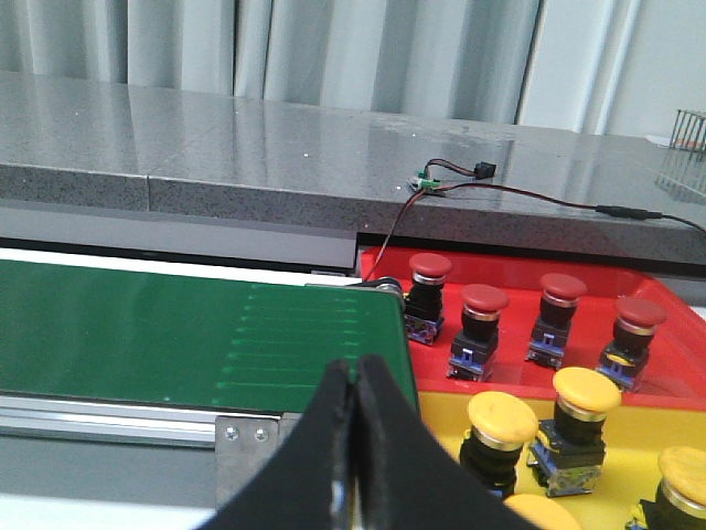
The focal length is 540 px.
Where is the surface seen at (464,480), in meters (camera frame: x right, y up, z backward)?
(0.015, -0.029, -0.070)

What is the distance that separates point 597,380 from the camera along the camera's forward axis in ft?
1.09

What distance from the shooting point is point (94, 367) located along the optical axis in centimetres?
31.0

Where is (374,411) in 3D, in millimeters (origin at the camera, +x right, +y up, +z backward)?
(4, -26, -89)

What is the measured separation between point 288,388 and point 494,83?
102.8cm

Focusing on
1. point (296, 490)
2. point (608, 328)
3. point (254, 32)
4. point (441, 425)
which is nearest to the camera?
point (296, 490)

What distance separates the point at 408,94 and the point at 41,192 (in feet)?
2.73

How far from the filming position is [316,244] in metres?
0.60

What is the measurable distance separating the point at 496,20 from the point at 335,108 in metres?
0.38

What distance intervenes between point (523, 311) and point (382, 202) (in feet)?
0.61

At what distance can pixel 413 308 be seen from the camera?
1.573 feet

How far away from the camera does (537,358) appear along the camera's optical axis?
1.552ft

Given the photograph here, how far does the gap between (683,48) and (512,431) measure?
3.704 ft

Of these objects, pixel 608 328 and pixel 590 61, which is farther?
pixel 590 61

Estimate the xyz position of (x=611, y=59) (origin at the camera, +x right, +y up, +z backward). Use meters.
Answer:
(0.532, 0.392, -1.114)

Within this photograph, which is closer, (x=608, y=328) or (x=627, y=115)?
(x=608, y=328)

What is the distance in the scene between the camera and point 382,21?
1.08 meters

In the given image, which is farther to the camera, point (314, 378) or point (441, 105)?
point (441, 105)

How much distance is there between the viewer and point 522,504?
0.24 m

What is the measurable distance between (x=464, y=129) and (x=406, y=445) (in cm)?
101.0

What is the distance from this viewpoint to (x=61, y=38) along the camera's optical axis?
1.12m

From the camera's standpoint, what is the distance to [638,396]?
39.5 cm

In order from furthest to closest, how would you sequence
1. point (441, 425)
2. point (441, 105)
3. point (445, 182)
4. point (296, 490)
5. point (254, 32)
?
point (441, 105) > point (254, 32) > point (445, 182) > point (441, 425) > point (296, 490)
